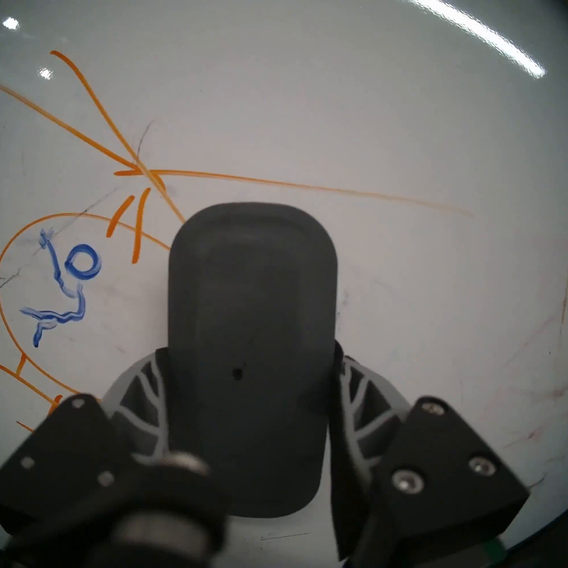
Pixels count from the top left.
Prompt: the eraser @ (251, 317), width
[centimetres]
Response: Around 6.1 centimetres across.

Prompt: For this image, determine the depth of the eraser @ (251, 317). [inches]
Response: Its depth is about 3.7 inches.

